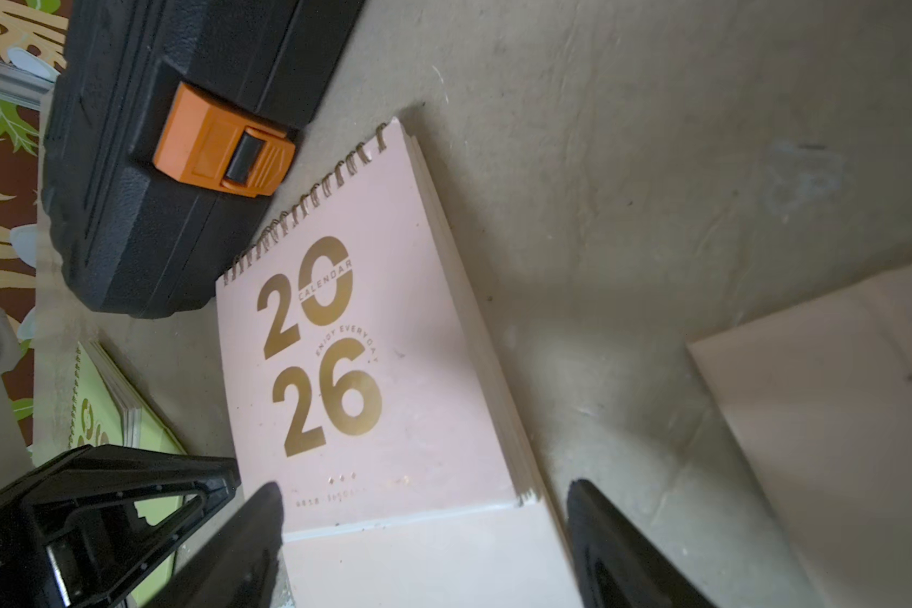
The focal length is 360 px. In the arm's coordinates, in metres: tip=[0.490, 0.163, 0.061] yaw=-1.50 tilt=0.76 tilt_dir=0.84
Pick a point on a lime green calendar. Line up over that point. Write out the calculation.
Lime green calendar: pixel (142, 421)
Spot straight below the gripper: (474, 465)
Error right in the picture ≈ -0.294 m
Error up in the picture ≈ -0.033 m (measured in the arm's xy plane; from this camera angle, the point appears above the landing spot)
Picture right, in the arm's axes = (cos(yaw), sin(yaw)) = (cos(-1.50), sin(-1.50)) = (0.071, -0.997)
Picture up, in the arm's axes = (-sin(yaw), cos(yaw)) = (0.997, 0.071)
Move = error right × picture right + error up × picture up = -0.294 × (0.071, -0.997) + (-0.033) × (0.997, 0.071) = (-0.054, 0.291) m
New position = tip + move = (0.490, 0.163) + (-0.054, 0.291) = (0.436, 0.454) m
Distance to move = √((-0.054)² + 0.291²) = 0.296 m
Lined up to begin with (within 0.02 m)? 0.296 ≥ 0.02, so no
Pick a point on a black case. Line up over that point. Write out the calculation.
Black case: pixel (175, 140)
Spot straight below the gripper: (474, 465)
Error right in the picture ≈ -0.119 m
Error up in the picture ≈ 0.115 m
Picture right, in the arm's axes = (cos(yaw), sin(yaw)) = (cos(-1.50), sin(-1.50)) = (0.071, -0.997)
Picture up, in the arm's axes = (-sin(yaw), cos(yaw)) = (0.997, 0.071)
Move = error right × picture right + error up × picture up = -0.119 × (0.071, -0.997) + 0.115 × (0.997, 0.071) = (0.106, 0.127) m
New position = tip + move = (0.490, 0.163) + (0.106, 0.127) = (0.596, 0.290) m
Distance to move = √(0.106² + 0.127²) = 0.165 m
Lined up to begin with (within 0.02 m)? 0.165 ≥ 0.02, so no
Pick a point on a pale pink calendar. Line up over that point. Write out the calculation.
Pale pink calendar: pixel (367, 365)
Spot straight below the gripper: (474, 465)
Error right in the picture ≈ -0.046 m
Error up in the picture ≈ 0.027 m
Picture right, in the arm's axes = (cos(yaw), sin(yaw)) = (cos(-1.50), sin(-1.50)) = (0.071, -0.997)
Picture up, in the arm's axes = (-sin(yaw), cos(yaw)) = (0.997, 0.071)
Move = error right × picture right + error up × picture up = -0.046 × (0.071, -0.997) + 0.027 × (0.997, 0.071) = (0.024, 0.048) m
New position = tip + move = (0.490, 0.163) + (0.024, 0.048) = (0.514, 0.211) m
Distance to move = √(0.024² + 0.048²) = 0.054 m
Lined up to begin with (within 0.02 m)? 0.054 ≥ 0.02, so no
